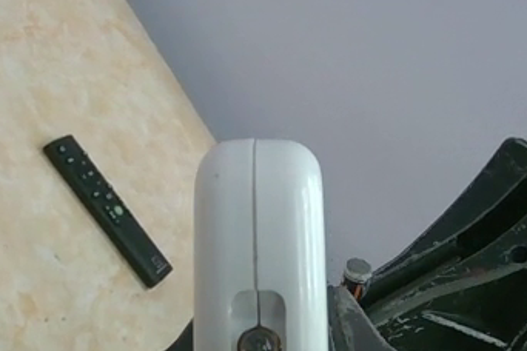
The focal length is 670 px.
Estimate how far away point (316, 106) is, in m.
0.87
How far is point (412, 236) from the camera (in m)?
0.85
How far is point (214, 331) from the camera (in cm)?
8.7
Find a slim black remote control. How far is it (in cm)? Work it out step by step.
Location: (108, 210)
Edges: (56, 141), (161, 280)
Size in the image = sqrt((161 - 56)^2 + (280 - 141)^2) = 174 px
Physical size: about 14.9 cm
Depth = focal length * physical size / size in the image = 670 * 14.9 / 174 = 57.4 cm
